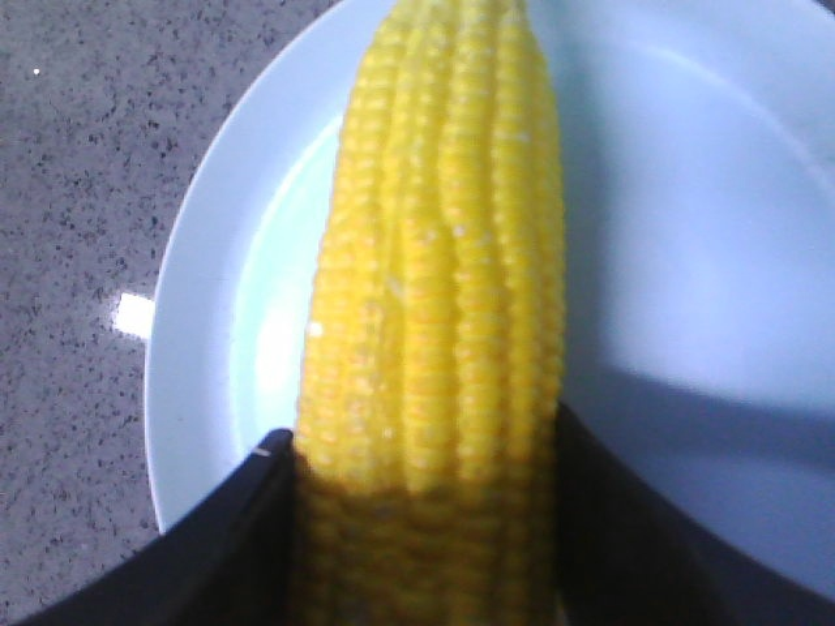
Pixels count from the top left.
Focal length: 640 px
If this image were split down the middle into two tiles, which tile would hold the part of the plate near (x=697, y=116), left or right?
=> Right
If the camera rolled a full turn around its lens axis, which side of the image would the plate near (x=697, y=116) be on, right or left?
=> Right
